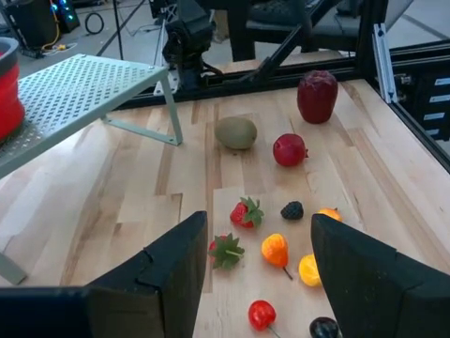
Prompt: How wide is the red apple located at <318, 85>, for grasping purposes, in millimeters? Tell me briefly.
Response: Width-wise, the red apple located at <318, 85> comes in at 63 millimeters.

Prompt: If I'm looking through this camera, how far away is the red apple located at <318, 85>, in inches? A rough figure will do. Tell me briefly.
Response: The depth of the red apple located at <318, 85> is 19 inches.

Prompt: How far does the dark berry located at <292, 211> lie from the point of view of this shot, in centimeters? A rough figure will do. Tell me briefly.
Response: The camera is separated from the dark berry located at <292, 211> by 36 centimeters.

